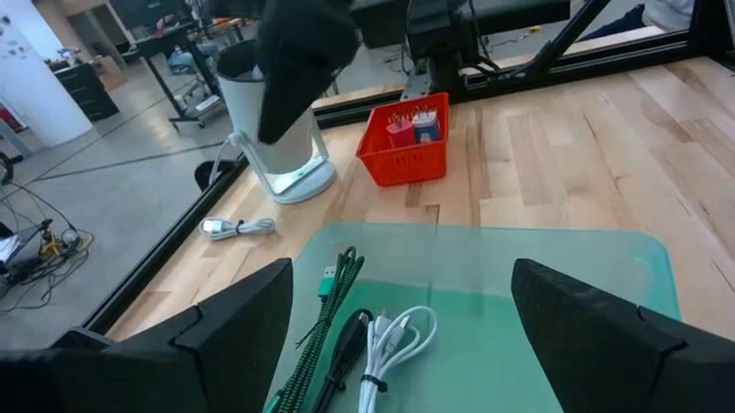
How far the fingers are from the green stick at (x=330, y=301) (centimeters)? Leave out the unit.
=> 21.6
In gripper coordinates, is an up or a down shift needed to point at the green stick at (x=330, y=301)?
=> down
